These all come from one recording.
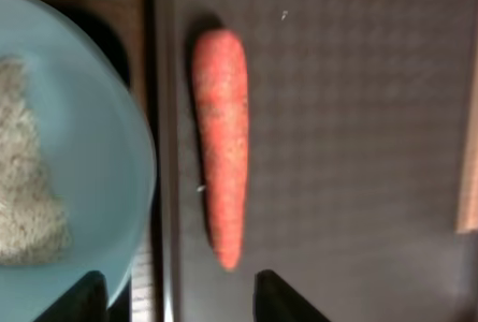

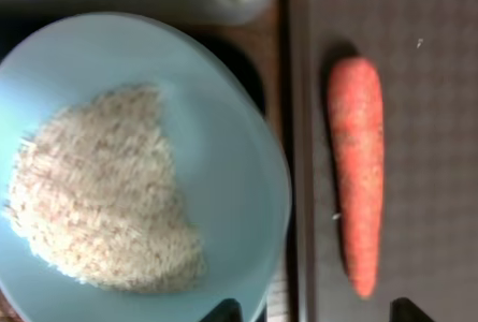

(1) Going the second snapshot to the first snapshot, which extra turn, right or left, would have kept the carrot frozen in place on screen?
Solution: left
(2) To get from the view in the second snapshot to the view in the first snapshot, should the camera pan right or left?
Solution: right
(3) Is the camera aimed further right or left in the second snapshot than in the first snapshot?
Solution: left
